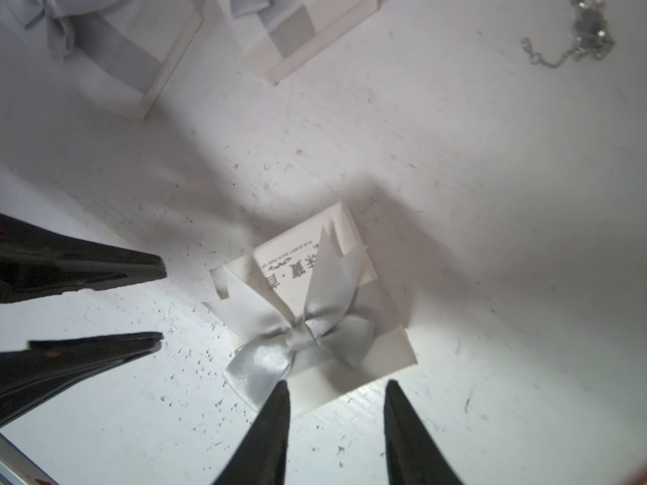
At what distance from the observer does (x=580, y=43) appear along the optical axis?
5.05 inches

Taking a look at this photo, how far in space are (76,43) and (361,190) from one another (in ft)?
0.533

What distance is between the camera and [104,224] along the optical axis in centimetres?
19.5

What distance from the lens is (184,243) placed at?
183 millimetres

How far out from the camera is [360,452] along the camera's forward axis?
0.552 ft

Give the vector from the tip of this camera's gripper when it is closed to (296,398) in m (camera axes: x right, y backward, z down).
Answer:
(-0.016, -0.018, 0.010)

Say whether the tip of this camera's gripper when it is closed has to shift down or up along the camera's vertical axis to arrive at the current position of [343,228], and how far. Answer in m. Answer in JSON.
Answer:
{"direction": "up", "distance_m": 0.056}

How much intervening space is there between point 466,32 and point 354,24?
6.0cm

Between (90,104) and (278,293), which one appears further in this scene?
(90,104)

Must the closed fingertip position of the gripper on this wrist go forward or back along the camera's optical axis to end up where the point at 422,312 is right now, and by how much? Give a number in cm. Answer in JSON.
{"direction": "forward", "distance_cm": 5.8}

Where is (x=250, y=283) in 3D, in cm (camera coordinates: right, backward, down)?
(-3.3, -12.7, 1.8)

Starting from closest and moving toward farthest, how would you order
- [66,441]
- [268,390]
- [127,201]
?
[268,390] < [127,201] < [66,441]

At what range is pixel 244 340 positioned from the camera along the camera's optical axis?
0.121m

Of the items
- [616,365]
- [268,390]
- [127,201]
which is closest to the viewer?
[268,390]

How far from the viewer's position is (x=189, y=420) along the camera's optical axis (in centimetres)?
19.2

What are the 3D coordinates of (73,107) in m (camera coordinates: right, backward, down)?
(-0.170, -0.193, -0.086)

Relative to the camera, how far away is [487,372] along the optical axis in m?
0.149

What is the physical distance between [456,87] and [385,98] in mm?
38

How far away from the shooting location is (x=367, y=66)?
15.0 cm

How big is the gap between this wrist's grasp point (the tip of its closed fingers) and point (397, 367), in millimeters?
28

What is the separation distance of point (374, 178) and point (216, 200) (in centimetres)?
9.9

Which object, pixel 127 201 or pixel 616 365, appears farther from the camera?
pixel 127 201

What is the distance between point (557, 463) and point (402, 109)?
201mm

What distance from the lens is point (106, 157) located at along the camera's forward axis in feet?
0.626

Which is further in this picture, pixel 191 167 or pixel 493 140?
pixel 191 167

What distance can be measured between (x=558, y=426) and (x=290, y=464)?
15.9cm

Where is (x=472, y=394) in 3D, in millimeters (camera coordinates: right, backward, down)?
(85, -151, 80)
